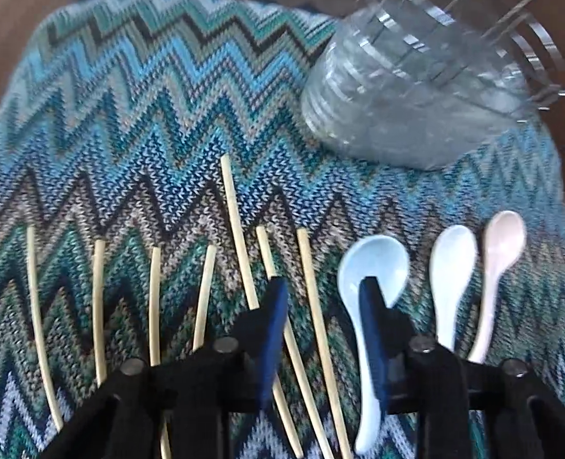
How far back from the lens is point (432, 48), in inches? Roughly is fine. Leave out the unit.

5

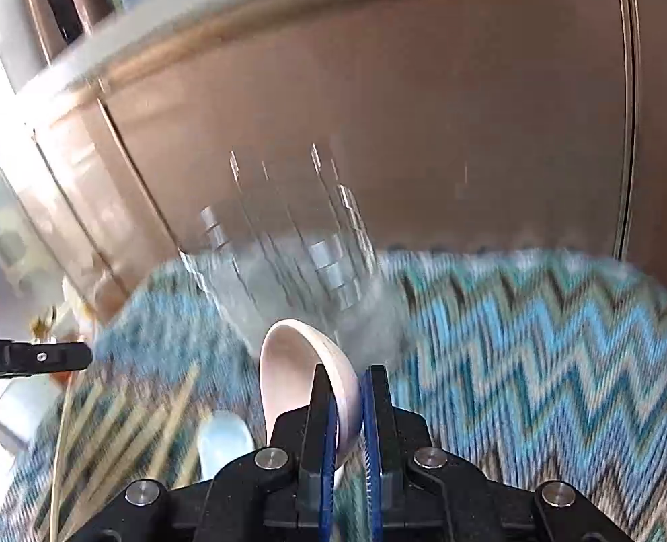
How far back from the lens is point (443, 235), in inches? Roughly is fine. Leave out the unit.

16

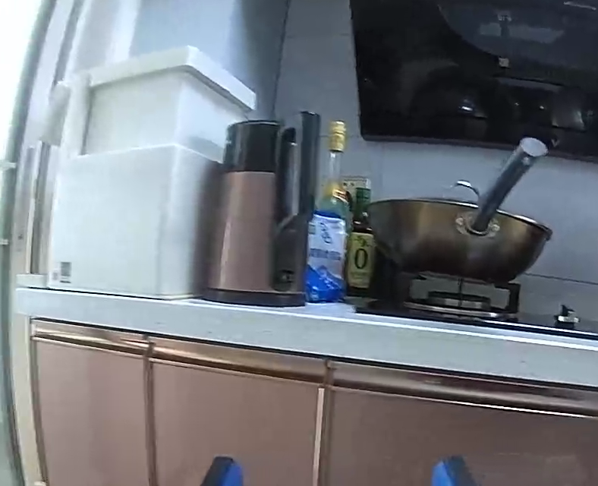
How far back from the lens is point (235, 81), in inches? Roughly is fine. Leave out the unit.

30

